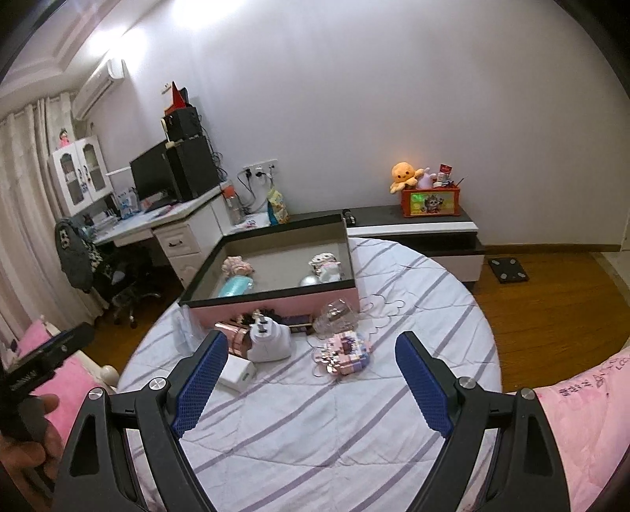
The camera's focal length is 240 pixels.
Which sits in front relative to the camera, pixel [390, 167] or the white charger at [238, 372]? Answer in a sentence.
Of pixel [390, 167] and the white charger at [238, 372], the lower depth value goes to the white charger at [238, 372].
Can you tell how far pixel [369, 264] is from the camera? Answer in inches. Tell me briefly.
Looking through the camera, pixel [369, 264] is about 16.5 inches away.
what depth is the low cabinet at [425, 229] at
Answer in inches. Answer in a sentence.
The camera depth at the low cabinet at [425, 229] is 43.4 inches.
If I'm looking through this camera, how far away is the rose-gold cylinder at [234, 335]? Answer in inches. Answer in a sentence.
The rose-gold cylinder at [234, 335] has a depth from the camera of 11.6 inches.
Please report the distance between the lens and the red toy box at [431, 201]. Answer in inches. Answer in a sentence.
In camera coordinates, the red toy box at [431, 201] has a depth of 45.4 inches.
